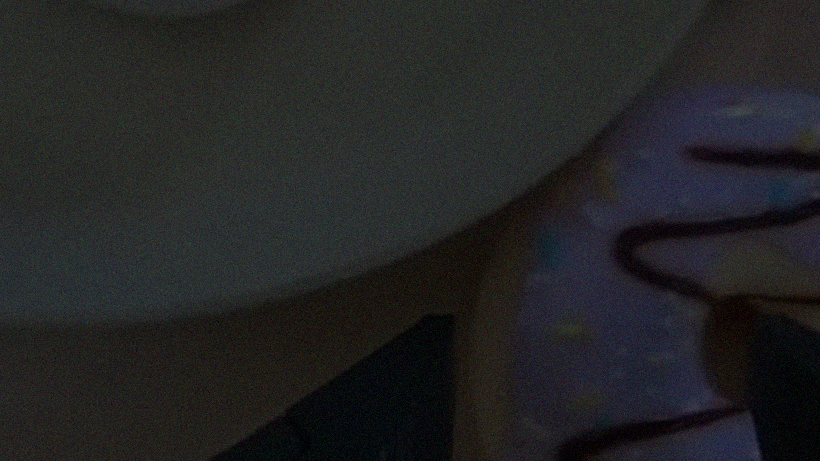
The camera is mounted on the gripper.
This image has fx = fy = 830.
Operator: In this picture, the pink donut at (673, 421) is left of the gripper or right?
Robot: Right
